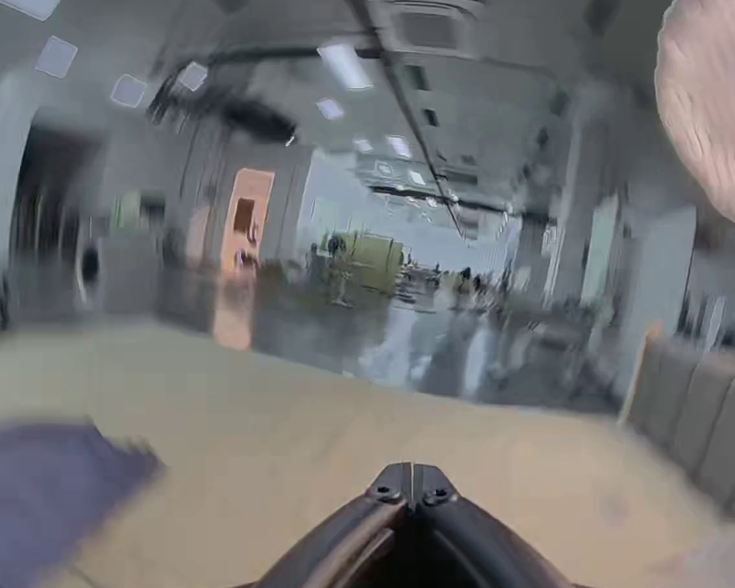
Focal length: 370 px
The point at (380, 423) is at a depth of 109.5 cm.
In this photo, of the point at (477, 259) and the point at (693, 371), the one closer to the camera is the point at (693, 371).
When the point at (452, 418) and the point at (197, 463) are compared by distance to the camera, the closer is the point at (197, 463).
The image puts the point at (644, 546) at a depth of 42.7 cm.
